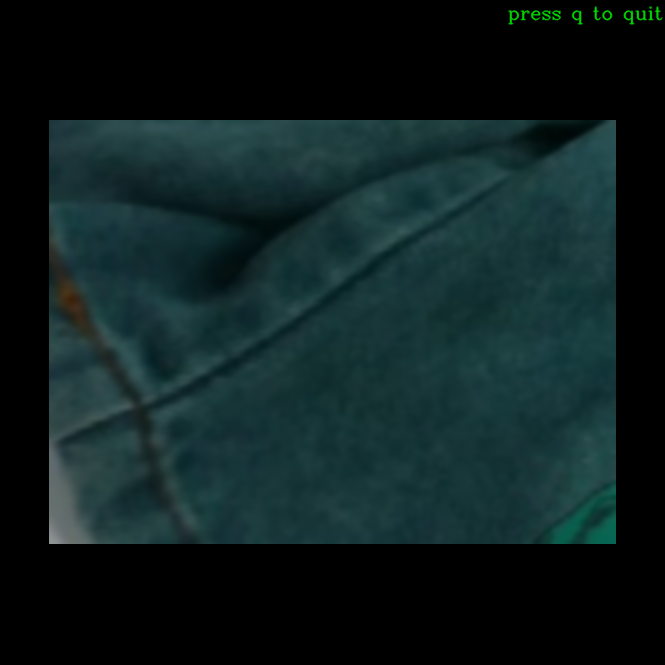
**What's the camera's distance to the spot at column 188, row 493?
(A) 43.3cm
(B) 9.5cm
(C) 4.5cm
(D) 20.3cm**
(D) 20.3cm

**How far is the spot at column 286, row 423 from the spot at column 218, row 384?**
1.5cm

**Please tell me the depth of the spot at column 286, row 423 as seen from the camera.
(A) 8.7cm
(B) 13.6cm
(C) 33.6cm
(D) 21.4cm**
(D) 21.4cm

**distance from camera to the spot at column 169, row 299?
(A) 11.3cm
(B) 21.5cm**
(B) 21.5cm

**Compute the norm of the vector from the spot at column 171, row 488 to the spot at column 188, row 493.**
0.3cm

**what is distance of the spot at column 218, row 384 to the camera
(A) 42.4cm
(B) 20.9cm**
(B) 20.9cm

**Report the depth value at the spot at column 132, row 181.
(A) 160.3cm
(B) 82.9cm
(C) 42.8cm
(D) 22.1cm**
(D) 22.1cm

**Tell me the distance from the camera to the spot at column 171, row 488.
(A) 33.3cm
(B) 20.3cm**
(B) 20.3cm

